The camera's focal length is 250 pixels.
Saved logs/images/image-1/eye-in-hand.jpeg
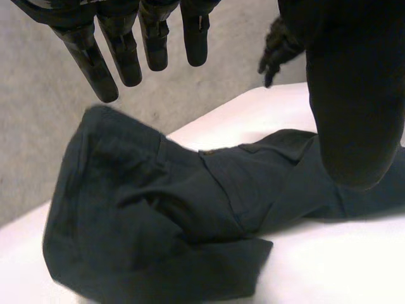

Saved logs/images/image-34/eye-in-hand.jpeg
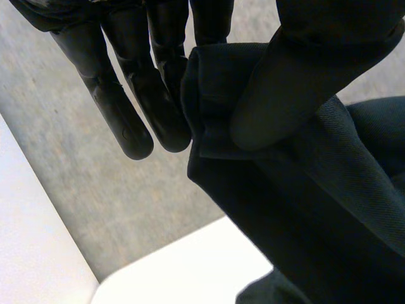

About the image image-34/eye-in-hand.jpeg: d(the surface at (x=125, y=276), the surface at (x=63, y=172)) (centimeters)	32.3
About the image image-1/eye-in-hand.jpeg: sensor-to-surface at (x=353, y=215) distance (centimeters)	28.6
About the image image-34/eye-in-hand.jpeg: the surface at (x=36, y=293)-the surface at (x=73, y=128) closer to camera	surface at (x=36, y=293)
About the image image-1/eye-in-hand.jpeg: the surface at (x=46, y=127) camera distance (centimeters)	61.7
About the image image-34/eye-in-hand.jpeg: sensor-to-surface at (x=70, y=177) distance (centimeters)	66.9
